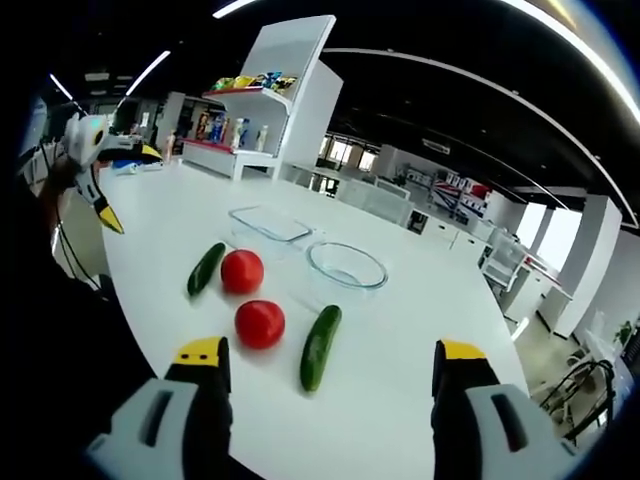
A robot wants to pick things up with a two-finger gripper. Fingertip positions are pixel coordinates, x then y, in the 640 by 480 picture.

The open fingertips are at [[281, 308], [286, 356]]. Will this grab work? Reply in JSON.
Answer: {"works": false, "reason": "slips"}

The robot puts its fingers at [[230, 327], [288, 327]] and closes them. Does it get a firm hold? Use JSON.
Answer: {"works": true}

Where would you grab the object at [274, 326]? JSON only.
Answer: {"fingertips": [[228, 324], [288, 326]]}

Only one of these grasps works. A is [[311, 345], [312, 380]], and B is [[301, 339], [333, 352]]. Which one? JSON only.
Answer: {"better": "B", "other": "too_narrow"}

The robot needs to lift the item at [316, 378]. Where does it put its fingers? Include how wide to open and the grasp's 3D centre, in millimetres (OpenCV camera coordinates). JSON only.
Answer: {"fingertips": [[299, 338], [335, 352]], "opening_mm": 55, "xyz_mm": [-22, 146, 268]}

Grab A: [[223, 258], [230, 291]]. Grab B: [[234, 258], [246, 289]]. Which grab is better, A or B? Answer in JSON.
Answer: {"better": "B", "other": "slips"}

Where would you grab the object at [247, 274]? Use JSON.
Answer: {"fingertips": [[217, 274], [267, 269]]}

